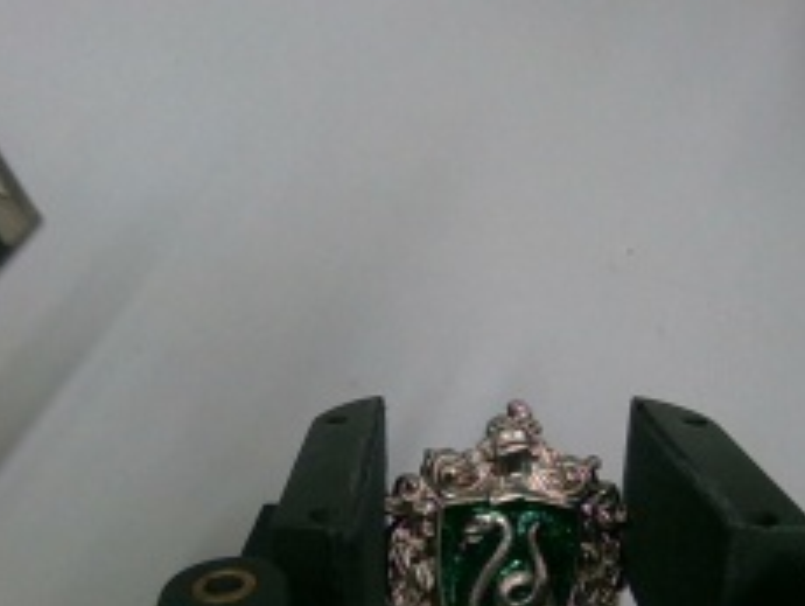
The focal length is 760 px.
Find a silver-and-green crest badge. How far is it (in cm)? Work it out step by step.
Position in the image: (505, 530)
Edge pixels: (389, 548), (616, 554)
Size in the image = √((616 - 389)² + (554 - 548)²) = 227 px
Physical size ≈ 2.7 cm
Depth = focal length × physical size / size in the image = 760 × 2.7 / 227 = 9.0 cm
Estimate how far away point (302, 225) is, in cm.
18.1
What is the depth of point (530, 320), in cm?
17.4
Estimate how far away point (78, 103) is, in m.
0.193
